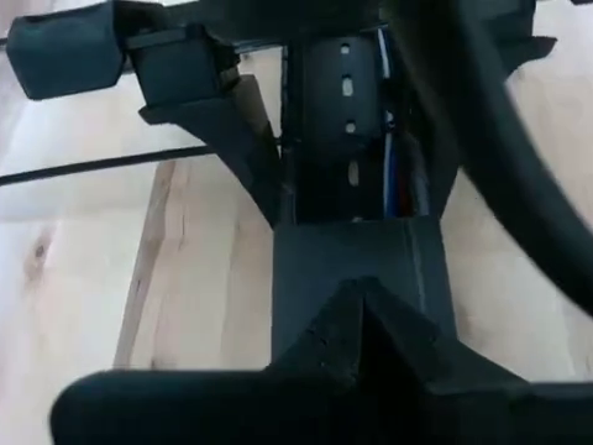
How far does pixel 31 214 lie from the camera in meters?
0.224

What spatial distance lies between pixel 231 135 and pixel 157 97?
1.02 inches

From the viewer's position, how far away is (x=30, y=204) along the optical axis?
227mm

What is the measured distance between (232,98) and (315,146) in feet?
0.119

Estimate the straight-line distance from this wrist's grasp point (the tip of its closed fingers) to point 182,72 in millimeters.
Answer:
83

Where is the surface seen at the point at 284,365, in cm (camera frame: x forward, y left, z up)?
(6.0, 0.2, -2.2)

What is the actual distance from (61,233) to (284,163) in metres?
0.137

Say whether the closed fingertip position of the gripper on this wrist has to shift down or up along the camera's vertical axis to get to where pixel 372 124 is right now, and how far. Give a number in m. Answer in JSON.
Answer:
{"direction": "up", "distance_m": 0.056}

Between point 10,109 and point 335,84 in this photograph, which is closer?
point 335,84

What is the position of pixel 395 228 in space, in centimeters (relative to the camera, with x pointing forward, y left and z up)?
(12.7, -3.2, -0.2)

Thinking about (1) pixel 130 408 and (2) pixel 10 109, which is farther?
(2) pixel 10 109

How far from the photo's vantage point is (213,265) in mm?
196

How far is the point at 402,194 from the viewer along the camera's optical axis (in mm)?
139

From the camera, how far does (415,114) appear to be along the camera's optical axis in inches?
5.58

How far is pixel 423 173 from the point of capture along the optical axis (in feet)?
0.455

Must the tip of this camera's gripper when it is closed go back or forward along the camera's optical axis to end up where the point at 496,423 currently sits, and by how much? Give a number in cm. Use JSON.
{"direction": "back", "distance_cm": 7.0}

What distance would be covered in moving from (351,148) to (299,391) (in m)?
0.123

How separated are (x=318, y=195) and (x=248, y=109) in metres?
0.039

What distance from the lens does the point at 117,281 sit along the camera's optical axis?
20.0 cm

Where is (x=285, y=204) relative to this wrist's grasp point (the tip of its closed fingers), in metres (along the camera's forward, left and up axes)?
(0.039, 0.021, 0.026)

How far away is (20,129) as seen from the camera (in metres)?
0.250

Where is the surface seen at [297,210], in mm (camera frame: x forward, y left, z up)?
(145, 0, 4)

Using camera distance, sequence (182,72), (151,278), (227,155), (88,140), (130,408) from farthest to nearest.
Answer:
(88,140), (151,278), (227,155), (182,72), (130,408)

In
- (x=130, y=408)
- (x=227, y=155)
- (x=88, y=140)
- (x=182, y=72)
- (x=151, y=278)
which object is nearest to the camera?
(x=130, y=408)

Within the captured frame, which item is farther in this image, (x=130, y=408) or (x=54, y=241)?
(x=54, y=241)

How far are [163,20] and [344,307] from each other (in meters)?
0.099

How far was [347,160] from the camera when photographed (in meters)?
0.147
